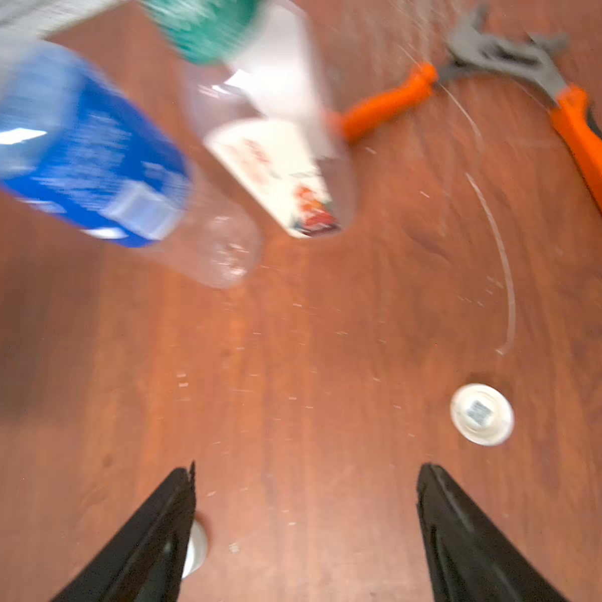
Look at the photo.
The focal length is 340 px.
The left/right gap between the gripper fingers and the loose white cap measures 4.0 inches right.
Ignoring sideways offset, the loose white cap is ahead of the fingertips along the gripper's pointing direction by 3.4 inches.
